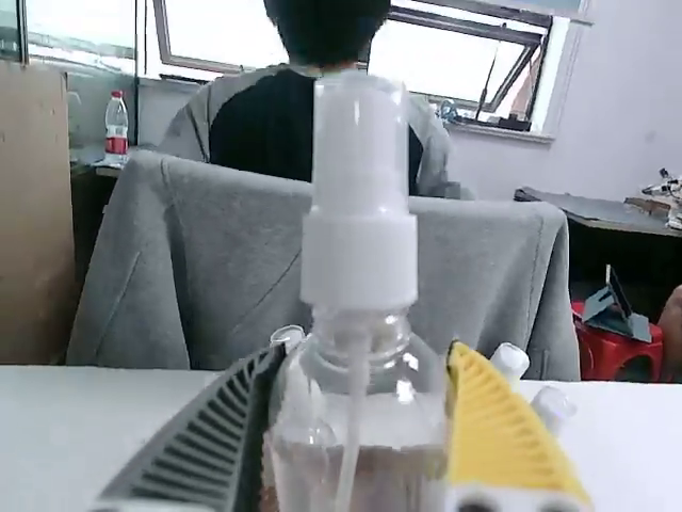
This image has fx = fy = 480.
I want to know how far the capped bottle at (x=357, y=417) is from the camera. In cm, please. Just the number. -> 9.5
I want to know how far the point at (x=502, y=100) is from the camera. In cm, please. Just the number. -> 210.7
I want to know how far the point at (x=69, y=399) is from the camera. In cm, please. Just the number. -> 41.6
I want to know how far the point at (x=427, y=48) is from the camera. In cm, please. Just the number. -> 202.3
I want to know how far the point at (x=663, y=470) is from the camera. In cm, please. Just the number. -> 41.0
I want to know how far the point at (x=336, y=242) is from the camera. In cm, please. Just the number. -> 9.6
